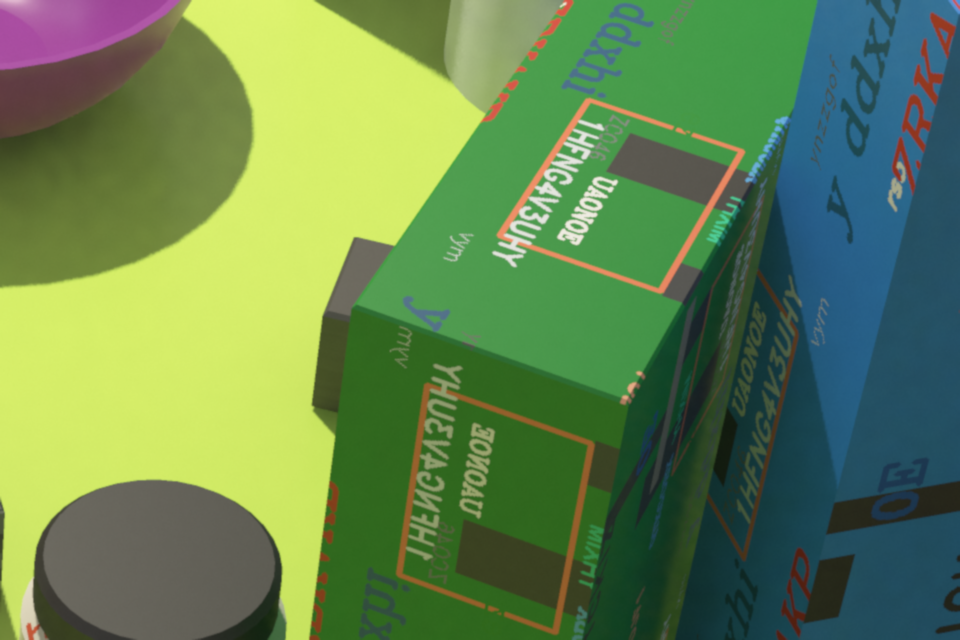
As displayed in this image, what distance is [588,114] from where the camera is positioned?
0.81 meters

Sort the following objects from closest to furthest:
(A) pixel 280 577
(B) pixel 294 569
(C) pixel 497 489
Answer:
(C) pixel 497 489, (A) pixel 280 577, (B) pixel 294 569

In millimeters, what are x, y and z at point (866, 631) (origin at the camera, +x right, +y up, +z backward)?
(91, -73, -834)

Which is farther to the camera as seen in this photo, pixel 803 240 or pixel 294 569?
pixel 294 569

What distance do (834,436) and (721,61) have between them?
0.317 feet

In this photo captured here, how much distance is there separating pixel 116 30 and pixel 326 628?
1.229 feet

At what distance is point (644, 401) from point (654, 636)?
5.91 inches

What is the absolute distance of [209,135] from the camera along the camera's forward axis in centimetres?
112.1

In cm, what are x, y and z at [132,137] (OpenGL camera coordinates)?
(-11.0, 5.8, -111.6)

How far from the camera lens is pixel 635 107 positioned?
81.2 cm

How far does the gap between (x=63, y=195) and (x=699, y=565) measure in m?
0.30

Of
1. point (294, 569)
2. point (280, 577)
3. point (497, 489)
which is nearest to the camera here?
point (497, 489)

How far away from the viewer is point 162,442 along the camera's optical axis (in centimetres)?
101.0

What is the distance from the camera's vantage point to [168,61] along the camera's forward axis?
1148 mm

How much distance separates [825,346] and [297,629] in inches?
8.86

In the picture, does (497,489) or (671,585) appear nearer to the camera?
(497,489)

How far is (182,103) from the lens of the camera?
1132 millimetres

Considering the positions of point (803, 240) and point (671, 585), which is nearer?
point (803, 240)

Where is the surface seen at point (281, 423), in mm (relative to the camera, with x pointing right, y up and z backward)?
(-57, -30, -1022)

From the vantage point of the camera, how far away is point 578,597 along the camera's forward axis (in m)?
0.77

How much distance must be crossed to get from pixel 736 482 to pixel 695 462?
0.01 meters

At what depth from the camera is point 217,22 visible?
116.8 cm

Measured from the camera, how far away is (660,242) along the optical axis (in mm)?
775
